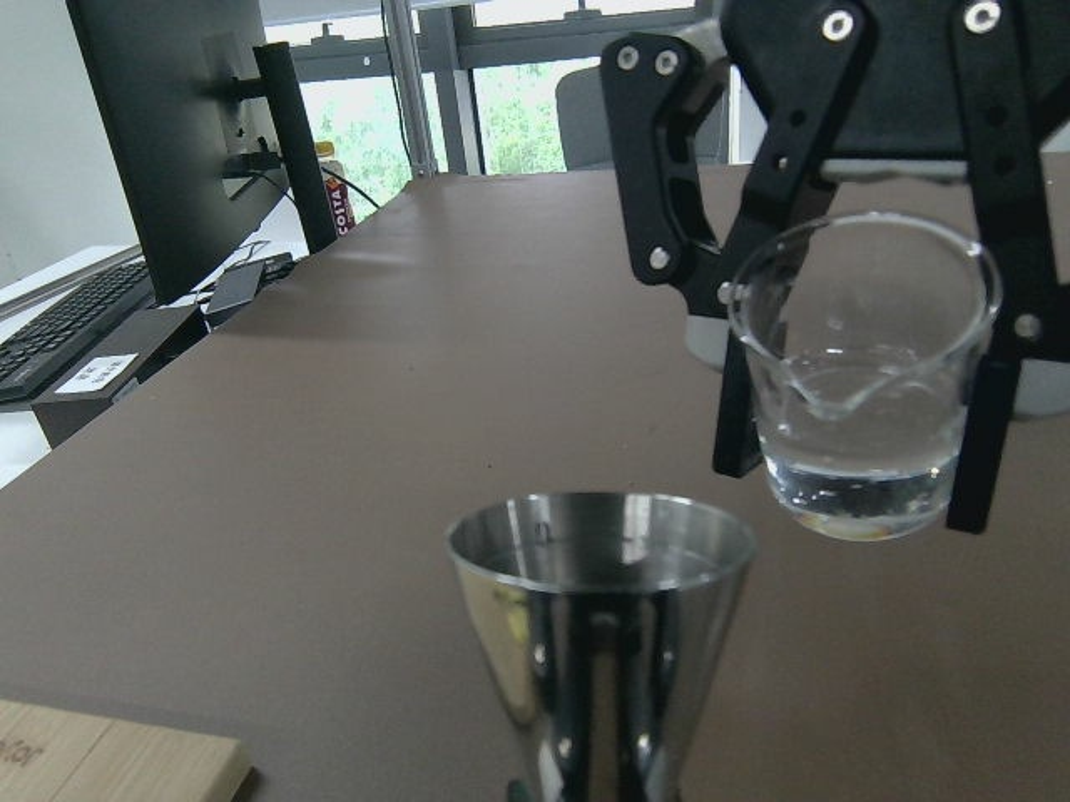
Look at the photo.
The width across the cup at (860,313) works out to 4.4 centimetres.
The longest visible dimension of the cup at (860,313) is 6.6 centimetres.
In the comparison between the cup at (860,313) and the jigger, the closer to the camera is the jigger.
